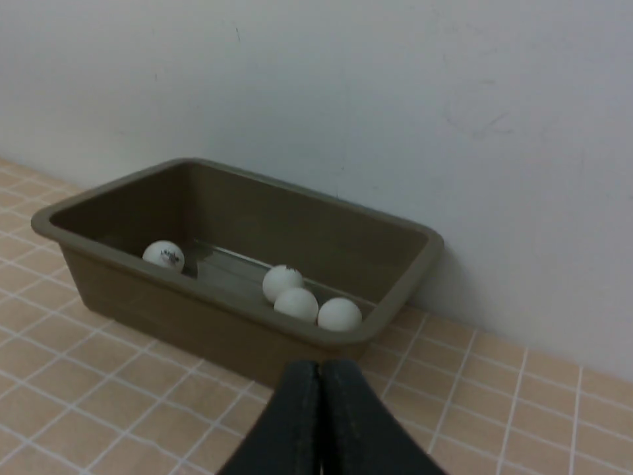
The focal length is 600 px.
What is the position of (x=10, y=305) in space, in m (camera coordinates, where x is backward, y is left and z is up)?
(-0.527, 0.272, -0.061)

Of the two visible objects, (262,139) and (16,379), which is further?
(262,139)

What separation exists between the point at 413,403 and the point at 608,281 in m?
0.204

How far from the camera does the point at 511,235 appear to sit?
1.804 feet

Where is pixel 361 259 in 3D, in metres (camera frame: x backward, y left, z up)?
(-0.601, -0.045, -0.022)

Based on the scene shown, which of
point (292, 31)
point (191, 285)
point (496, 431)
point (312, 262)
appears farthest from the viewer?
point (312, 262)

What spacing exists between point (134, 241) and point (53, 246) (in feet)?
0.337

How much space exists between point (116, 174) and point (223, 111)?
193mm

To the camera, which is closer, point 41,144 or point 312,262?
point 312,262

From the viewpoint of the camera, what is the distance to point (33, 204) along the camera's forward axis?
2.341ft

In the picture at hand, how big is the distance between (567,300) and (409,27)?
281 millimetres

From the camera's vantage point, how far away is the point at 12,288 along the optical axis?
1.808 feet

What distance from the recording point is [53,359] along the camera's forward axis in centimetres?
47.1

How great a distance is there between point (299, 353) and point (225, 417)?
0.076 meters

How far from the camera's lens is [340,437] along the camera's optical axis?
0.088 meters

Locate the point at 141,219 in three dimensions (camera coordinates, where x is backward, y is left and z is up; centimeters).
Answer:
(-60.4, 17.8, 1.8)

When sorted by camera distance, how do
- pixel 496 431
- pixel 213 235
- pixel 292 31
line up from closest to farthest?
1. pixel 496 431
2. pixel 292 31
3. pixel 213 235

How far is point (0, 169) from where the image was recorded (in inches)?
31.43

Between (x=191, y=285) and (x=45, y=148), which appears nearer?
(x=191, y=285)

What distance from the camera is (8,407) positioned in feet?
1.374

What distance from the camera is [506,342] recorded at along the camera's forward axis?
1.885 ft

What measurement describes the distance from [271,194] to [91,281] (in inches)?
8.14

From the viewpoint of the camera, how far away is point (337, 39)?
22.03 inches
